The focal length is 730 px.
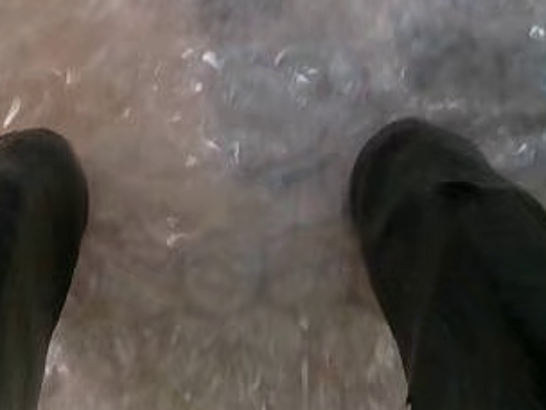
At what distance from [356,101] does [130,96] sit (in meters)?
0.033

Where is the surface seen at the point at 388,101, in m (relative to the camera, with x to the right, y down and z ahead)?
(0.016, -0.015, 0.105)

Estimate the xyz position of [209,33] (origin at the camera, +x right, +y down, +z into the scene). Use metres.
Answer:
(-0.010, -0.026, 0.108)

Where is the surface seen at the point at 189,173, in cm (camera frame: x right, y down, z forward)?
(-1.2, -0.5, 10.4)

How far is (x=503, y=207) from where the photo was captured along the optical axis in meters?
0.078

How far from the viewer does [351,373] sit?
0.349 feet

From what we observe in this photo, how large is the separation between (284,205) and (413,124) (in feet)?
0.069

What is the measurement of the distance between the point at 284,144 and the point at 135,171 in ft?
0.071

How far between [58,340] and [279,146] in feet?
0.136

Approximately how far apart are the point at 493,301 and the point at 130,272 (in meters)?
0.051

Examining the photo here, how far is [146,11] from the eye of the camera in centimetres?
11.0

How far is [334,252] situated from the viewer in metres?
0.105

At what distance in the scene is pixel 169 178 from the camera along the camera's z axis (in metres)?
0.103

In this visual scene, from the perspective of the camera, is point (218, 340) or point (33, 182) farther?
point (218, 340)

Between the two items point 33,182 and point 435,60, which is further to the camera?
point 435,60

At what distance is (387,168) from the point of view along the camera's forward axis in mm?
96

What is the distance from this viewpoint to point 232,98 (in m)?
0.105

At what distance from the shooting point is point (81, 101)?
0.104 meters

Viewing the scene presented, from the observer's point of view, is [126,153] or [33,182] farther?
[126,153]

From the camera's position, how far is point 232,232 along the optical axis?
0.104 meters

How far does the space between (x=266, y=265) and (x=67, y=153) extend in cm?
3.2
